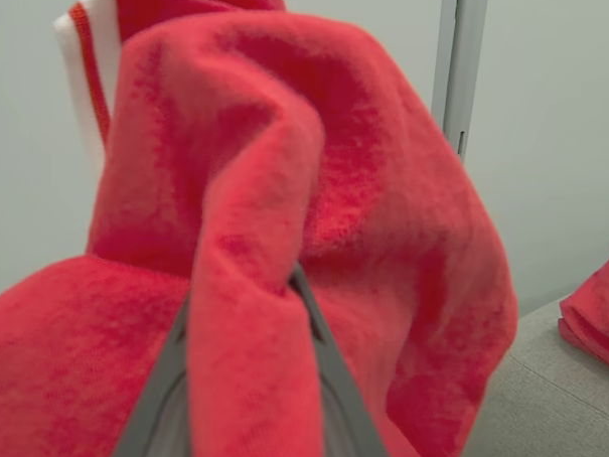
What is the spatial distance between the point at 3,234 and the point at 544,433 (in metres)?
0.557

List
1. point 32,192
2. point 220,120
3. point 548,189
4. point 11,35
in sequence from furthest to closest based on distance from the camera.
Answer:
1. point 548,189
2. point 32,192
3. point 11,35
4. point 220,120

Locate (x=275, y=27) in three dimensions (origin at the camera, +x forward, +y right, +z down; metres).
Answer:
(0.093, -0.006, -0.038)

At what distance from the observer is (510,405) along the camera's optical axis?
0.507 metres

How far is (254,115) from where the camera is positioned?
0.274 feet

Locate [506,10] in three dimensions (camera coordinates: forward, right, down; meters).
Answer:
(0.749, 0.288, -0.313)

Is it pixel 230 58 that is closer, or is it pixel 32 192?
pixel 230 58

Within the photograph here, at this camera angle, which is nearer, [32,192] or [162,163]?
[162,163]

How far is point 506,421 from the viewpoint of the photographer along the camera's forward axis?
506 millimetres

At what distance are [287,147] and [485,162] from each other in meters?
0.809

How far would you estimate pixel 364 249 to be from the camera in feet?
0.349

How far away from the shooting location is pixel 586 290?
1.665ft

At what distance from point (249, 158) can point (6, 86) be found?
0.451m

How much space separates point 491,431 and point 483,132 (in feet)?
1.527

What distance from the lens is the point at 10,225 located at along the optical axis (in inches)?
18.30

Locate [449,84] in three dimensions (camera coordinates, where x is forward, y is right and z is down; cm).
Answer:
(74.4, 20.6, -20.8)

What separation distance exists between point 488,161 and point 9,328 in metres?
0.839

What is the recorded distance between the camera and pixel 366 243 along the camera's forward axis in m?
0.106

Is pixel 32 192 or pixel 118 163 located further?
pixel 32 192

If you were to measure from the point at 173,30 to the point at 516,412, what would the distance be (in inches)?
20.43

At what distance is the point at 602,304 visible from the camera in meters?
0.475

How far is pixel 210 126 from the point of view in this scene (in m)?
0.087

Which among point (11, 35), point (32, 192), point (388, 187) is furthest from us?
point (32, 192)
